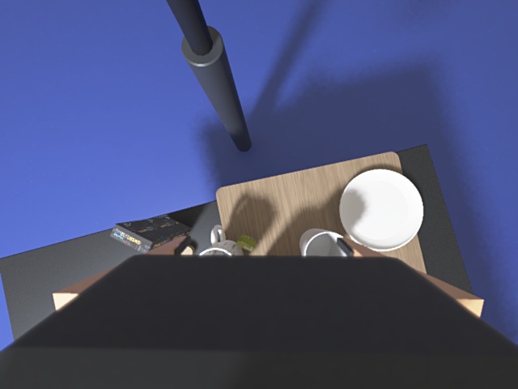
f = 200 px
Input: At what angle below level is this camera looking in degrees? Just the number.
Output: 87
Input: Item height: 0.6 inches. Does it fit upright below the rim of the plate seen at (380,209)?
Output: No.
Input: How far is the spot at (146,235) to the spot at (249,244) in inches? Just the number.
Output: 6.5
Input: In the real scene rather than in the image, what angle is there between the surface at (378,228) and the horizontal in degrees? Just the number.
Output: 0
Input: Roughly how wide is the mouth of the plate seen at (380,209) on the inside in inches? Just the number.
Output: 6.1
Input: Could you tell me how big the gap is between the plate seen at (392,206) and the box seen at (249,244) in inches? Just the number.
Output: 6.8
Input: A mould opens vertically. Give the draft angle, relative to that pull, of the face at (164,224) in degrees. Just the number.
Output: 0
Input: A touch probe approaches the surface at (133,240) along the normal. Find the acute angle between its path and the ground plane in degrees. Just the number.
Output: 90
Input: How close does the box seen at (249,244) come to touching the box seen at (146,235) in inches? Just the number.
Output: 4.2
